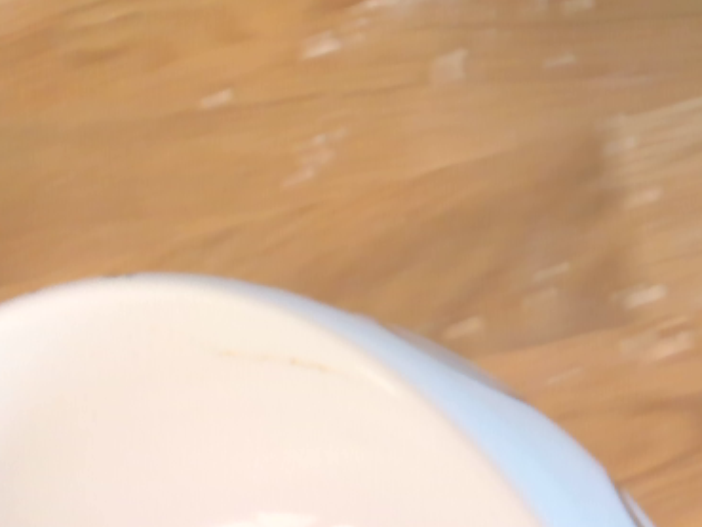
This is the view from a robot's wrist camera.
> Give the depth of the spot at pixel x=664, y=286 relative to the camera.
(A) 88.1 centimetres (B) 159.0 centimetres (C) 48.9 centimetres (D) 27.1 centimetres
(D) 27.1 centimetres
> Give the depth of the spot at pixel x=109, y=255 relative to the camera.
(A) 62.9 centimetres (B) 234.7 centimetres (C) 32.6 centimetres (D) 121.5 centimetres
(C) 32.6 centimetres
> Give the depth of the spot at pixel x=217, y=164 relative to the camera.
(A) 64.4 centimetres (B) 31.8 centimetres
(B) 31.8 centimetres
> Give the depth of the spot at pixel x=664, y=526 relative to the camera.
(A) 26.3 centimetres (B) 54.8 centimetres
(A) 26.3 centimetres
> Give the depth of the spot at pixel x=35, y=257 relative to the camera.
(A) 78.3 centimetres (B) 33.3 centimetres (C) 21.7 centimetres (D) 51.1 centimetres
(B) 33.3 centimetres
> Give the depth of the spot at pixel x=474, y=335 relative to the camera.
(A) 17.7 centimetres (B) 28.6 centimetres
(B) 28.6 centimetres
